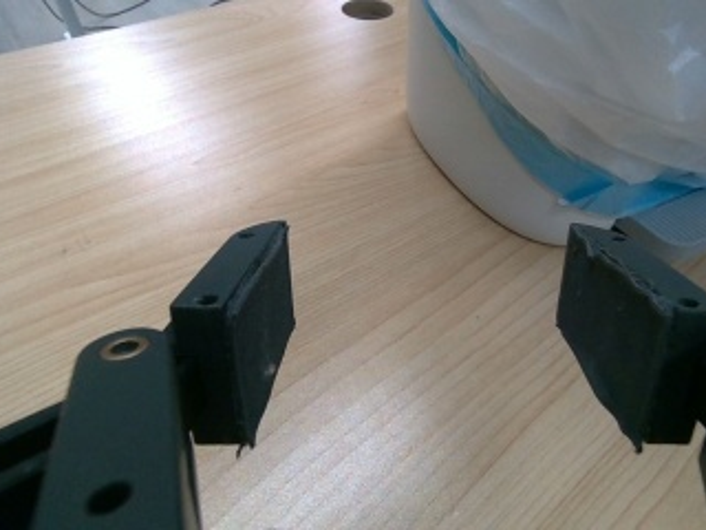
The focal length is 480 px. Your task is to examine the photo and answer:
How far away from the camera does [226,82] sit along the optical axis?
361mm

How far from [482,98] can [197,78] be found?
0.236 metres

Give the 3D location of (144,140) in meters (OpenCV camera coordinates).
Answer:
(-0.130, -0.079, 0.314)

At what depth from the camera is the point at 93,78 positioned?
366mm

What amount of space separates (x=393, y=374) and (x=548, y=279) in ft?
0.311

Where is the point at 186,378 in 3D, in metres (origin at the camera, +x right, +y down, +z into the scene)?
(-0.026, 0.018, 0.078)

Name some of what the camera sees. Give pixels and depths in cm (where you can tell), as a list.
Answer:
- grey pedal (691, 217): 21.6 cm
- blue band (548, 166)

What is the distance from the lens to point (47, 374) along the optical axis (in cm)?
20.8

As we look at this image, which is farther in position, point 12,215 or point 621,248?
point 12,215

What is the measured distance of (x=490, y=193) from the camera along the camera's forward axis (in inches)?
9.81

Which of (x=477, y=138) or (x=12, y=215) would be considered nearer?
(x=477, y=138)

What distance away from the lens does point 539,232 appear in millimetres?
241

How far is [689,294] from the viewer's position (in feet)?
0.238

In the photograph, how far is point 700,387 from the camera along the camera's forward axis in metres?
0.071

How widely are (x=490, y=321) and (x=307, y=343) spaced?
8.4 centimetres

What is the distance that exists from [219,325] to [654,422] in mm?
73

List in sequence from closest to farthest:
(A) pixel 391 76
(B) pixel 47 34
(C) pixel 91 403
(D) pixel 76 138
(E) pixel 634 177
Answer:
(C) pixel 91 403 → (E) pixel 634 177 → (D) pixel 76 138 → (A) pixel 391 76 → (B) pixel 47 34

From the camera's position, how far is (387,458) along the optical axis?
18.0 cm
